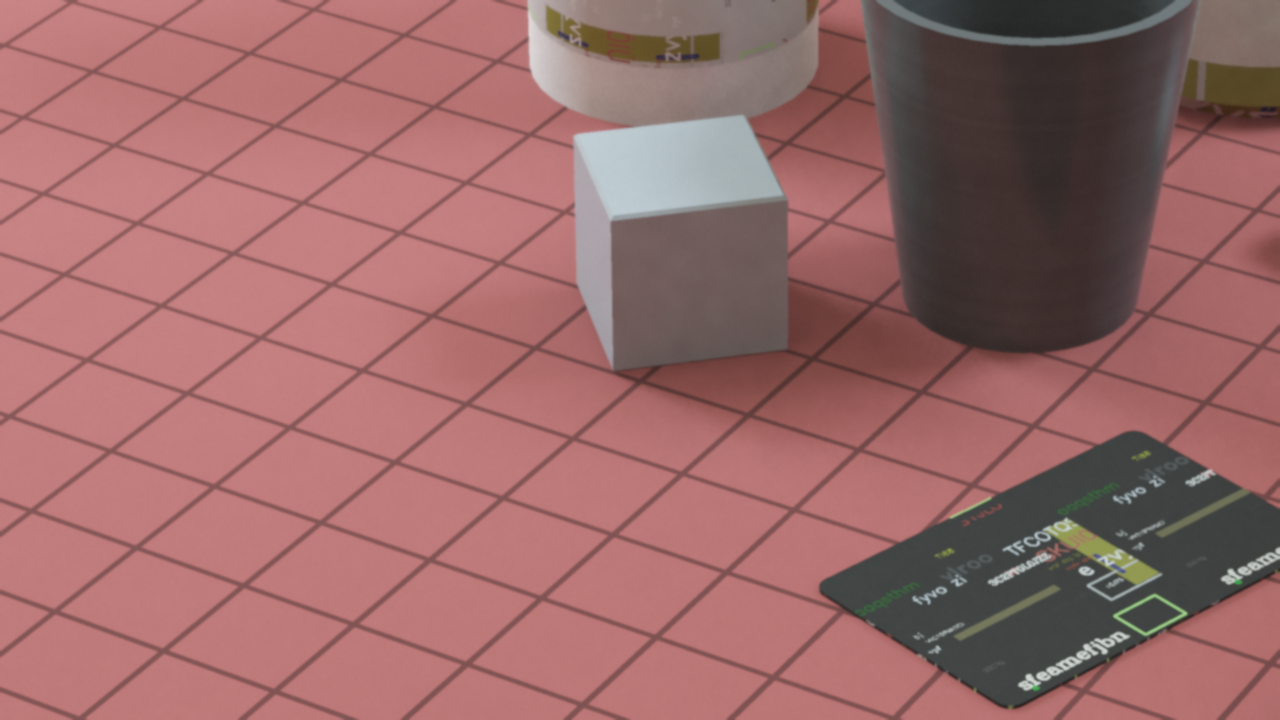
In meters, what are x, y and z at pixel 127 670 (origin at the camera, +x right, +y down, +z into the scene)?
(-0.095, 0.057, 0.902)

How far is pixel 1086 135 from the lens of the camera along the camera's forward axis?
0.962 metres

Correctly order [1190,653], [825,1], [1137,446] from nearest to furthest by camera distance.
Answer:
[1190,653], [1137,446], [825,1]

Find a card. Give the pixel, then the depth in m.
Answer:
(1066, 568), 0.925 m

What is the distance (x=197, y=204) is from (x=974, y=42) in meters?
0.193

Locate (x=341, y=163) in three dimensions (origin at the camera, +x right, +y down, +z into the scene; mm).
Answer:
(-65, -43, 1067)

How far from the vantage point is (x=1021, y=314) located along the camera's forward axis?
989 millimetres

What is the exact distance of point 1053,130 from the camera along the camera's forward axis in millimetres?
960

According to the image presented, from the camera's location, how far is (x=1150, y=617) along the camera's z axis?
91.1 cm

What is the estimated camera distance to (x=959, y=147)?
0.967 meters

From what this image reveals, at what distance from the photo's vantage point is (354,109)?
3.572ft

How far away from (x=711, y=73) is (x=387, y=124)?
73mm

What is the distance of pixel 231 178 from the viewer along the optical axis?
106.2 centimetres

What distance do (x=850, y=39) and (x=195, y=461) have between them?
0.224 m

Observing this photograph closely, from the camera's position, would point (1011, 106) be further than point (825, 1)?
No

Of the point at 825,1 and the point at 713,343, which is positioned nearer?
the point at 713,343

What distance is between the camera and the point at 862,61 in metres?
1.105

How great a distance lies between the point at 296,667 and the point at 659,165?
0.147 meters
